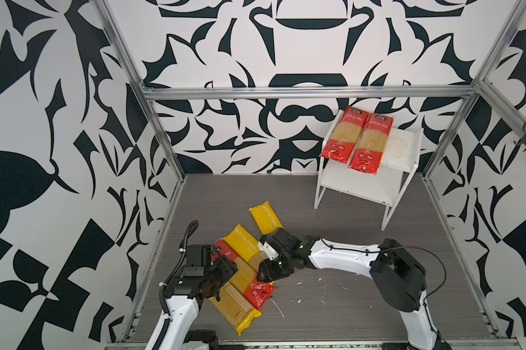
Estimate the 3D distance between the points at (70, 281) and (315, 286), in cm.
68.9
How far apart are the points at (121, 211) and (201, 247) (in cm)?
41.9
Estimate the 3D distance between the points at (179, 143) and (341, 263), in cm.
92.0
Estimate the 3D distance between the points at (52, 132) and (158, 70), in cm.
43.2
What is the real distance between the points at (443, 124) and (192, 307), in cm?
113.4
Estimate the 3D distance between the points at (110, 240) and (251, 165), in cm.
63.5
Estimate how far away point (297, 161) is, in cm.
123.4
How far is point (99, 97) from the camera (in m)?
0.76
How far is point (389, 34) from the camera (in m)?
0.83
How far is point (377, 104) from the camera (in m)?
1.02
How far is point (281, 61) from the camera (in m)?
0.89
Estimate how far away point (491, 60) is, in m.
0.86
